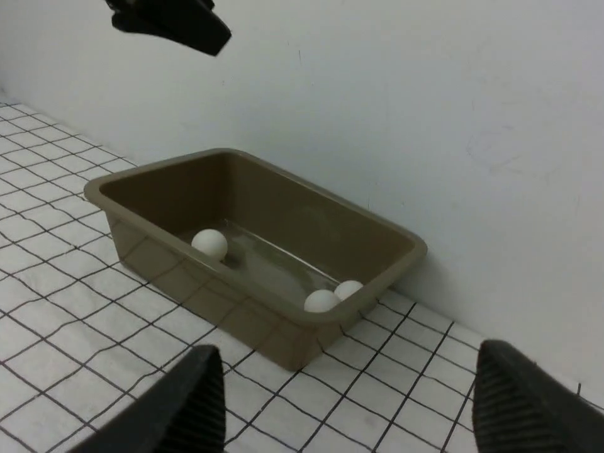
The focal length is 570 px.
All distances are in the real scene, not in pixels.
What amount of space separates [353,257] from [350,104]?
0.172m

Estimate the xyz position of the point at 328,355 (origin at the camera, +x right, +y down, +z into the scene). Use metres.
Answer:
(0.026, 0.126, 0.555)

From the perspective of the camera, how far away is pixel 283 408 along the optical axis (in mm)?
485

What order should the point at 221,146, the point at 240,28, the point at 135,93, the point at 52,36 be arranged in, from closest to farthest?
1. the point at 240,28
2. the point at 221,146
3. the point at 135,93
4. the point at 52,36

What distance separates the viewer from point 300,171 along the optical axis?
70.1 centimetres

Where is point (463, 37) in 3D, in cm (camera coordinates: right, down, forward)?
(15.6, -18.3, 54.8)

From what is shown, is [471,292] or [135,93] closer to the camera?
[471,292]

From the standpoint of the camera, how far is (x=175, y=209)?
0.679 m

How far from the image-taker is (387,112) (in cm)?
61.6

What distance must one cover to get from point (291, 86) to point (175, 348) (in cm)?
32.7

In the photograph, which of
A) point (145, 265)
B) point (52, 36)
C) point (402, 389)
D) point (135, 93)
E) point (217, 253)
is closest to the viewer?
point (402, 389)

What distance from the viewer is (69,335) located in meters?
0.517

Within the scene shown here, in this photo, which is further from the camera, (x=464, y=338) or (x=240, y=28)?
(x=240, y=28)

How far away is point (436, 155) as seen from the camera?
0.601m

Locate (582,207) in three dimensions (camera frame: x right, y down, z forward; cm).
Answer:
(26.9, -1.8, 53.5)

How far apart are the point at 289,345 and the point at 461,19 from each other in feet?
1.141

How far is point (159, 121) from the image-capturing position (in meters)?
0.797

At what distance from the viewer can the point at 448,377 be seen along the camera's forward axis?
22.00 inches

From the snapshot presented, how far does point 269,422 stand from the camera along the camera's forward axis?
46.9 cm

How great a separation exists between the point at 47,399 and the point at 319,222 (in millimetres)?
339

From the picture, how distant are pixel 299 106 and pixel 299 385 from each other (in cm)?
32.8

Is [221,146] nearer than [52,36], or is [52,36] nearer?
[221,146]

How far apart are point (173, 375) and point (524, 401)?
0.059 meters
